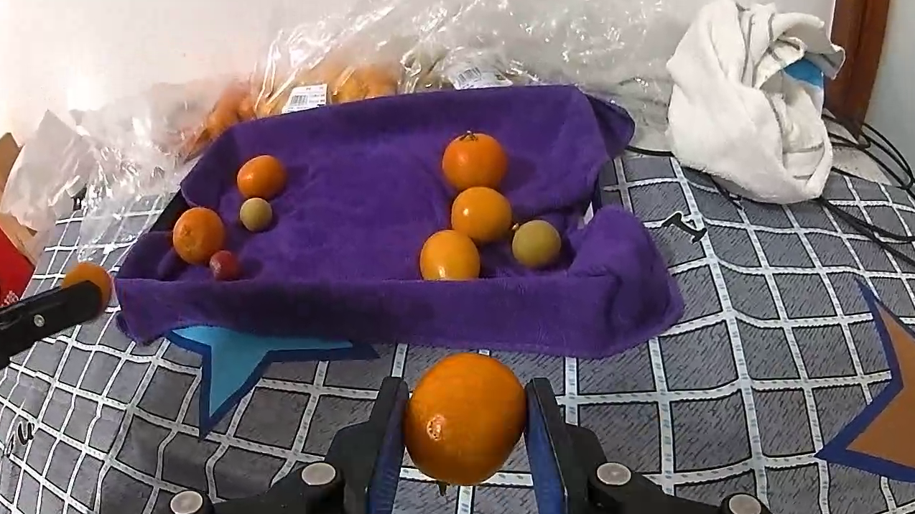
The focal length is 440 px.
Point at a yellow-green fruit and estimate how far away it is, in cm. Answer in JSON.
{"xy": [534, 241], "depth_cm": 22.7}
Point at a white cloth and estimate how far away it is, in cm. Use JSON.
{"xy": [745, 121], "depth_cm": 22.5}
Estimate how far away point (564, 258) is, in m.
0.234
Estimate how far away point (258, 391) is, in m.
0.219
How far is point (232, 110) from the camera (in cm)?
44.2
